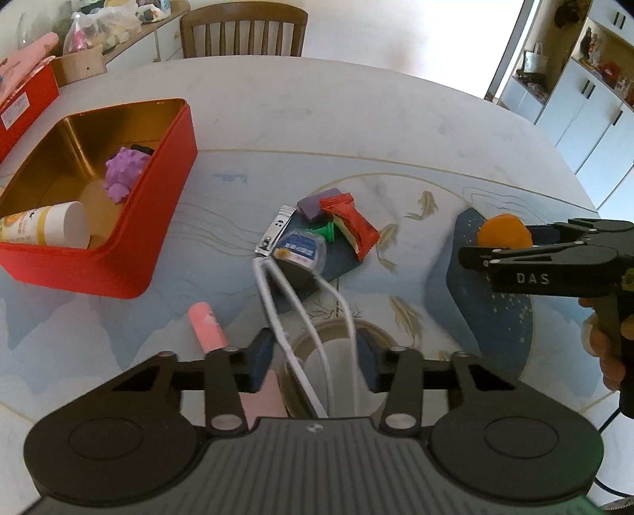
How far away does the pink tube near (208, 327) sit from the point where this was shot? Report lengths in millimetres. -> 179 mm
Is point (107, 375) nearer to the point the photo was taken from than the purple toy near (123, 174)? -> Yes
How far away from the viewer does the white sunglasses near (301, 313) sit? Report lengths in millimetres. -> 203 mm
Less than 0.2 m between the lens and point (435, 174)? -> No
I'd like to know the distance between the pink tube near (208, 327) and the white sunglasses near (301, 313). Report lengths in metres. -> 0.064 m
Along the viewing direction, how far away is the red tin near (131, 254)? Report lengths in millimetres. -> 173 mm
